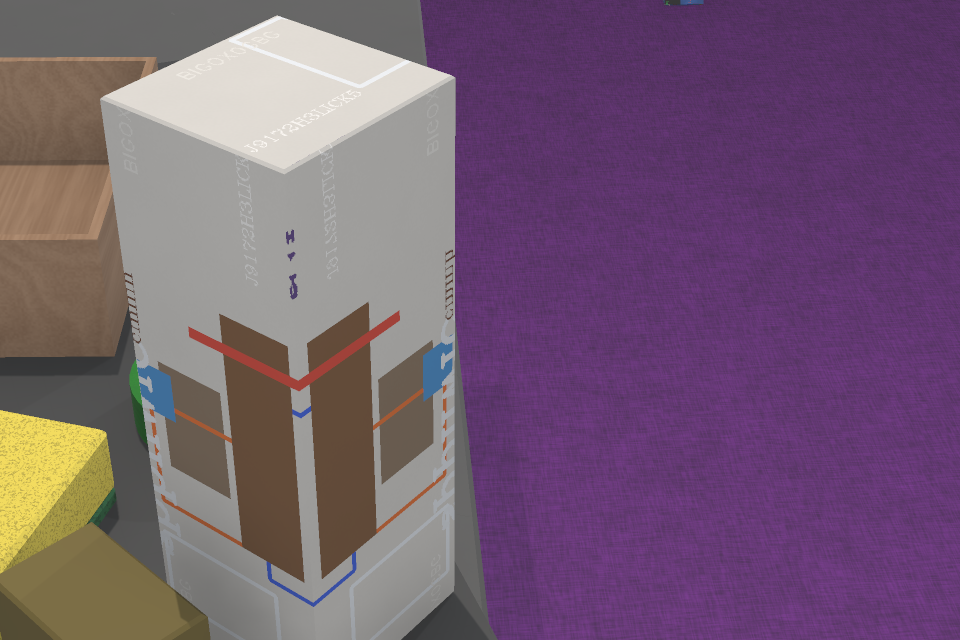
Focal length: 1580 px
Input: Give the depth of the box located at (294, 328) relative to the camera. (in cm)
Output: 41.5
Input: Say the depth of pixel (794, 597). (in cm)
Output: 183.7
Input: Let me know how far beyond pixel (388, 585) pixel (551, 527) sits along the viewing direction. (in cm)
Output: 142.7
